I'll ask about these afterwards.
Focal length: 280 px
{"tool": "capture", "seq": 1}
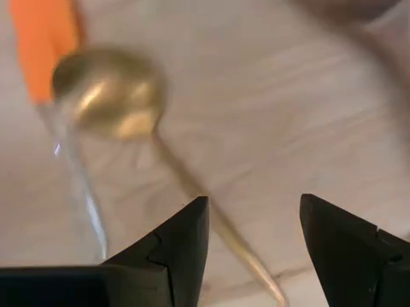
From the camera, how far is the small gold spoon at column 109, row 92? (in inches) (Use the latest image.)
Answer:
6
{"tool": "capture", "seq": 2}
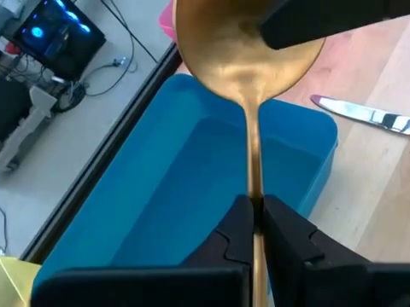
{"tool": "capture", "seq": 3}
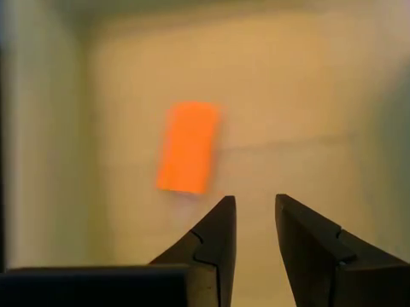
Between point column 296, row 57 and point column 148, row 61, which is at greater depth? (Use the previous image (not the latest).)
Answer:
point column 148, row 61
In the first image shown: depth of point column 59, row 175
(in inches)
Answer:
7
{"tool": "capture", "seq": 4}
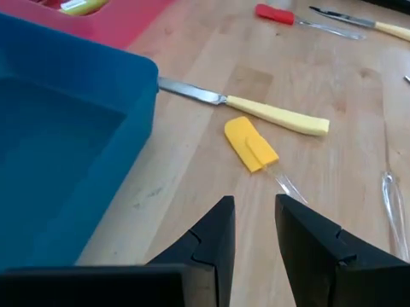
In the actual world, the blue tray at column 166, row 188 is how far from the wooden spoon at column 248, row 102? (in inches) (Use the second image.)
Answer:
9
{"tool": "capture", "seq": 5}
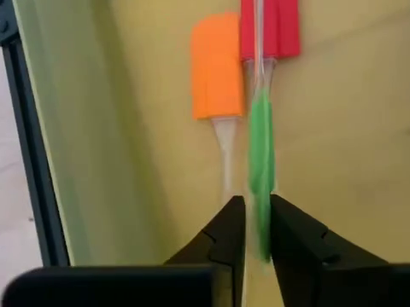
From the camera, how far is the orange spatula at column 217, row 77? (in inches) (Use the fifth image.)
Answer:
6
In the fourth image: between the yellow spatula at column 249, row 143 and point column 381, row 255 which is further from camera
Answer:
yellow spatula at column 249, row 143
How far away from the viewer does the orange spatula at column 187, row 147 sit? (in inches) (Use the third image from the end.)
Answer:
7
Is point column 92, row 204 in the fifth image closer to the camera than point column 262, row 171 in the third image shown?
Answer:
yes
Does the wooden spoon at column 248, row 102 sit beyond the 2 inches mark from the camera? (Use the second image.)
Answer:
yes
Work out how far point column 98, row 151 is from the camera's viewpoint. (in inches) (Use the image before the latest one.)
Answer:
10
